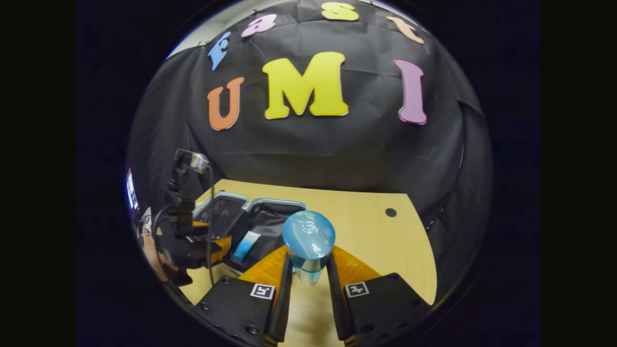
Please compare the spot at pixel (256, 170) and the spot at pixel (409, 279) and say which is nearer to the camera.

The spot at pixel (409, 279).

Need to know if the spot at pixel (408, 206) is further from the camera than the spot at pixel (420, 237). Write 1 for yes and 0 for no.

1

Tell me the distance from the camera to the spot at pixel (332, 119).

60.5 centimeters.

